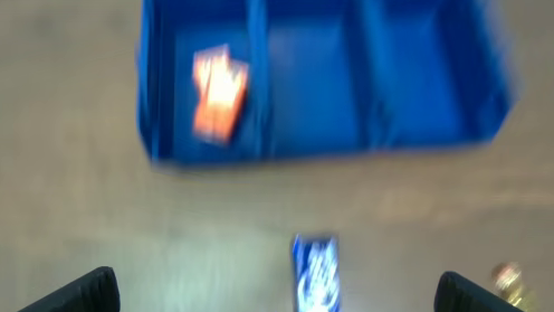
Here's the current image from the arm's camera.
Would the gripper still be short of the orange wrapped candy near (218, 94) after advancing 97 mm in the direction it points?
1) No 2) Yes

2) Yes

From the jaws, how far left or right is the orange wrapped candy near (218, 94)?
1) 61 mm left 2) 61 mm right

1) 61 mm left

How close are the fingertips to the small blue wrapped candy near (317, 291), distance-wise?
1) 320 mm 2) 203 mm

2) 203 mm

